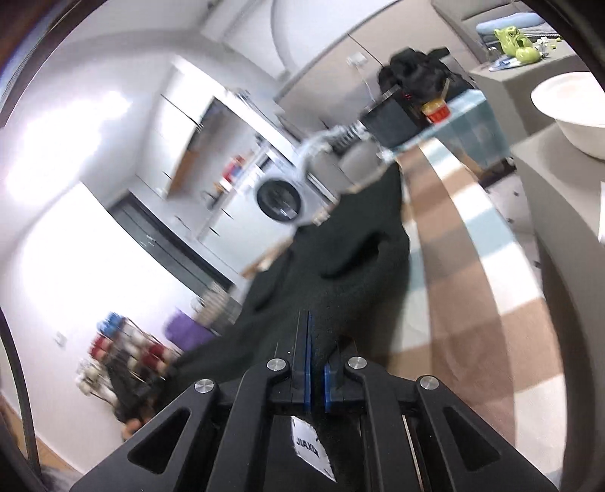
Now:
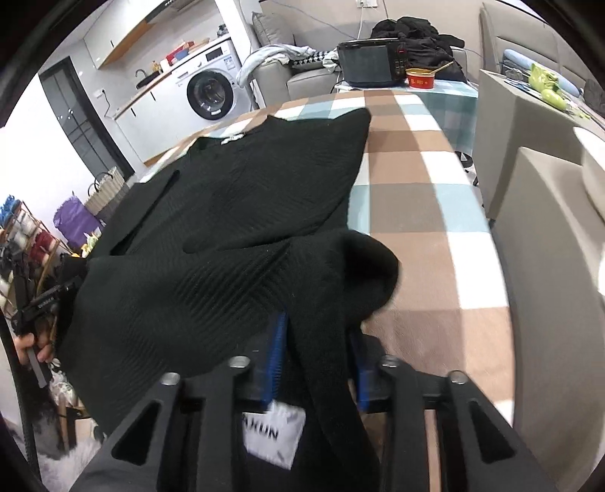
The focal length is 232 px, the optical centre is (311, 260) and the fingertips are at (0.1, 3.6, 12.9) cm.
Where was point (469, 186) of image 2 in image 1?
[491, 208]
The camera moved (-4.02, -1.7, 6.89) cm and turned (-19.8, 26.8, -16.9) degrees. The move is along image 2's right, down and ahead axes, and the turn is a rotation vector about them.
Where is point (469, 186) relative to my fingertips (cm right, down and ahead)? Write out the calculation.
Same point in image 1: (491, 208)
Lens distortion: too large to triangulate
Estimated depth ~ 18.7 cm
Right of the camera ~ 16.1 cm
Down from the camera ~ -7.5 cm
Offset = (right, down, depth) - fingertips = (16.1, -7.5, 18.7) - (0.1, 3.6, 12.9) = (16.0, -11.1, 5.8) cm
Would closing now pinch that exact spot? no
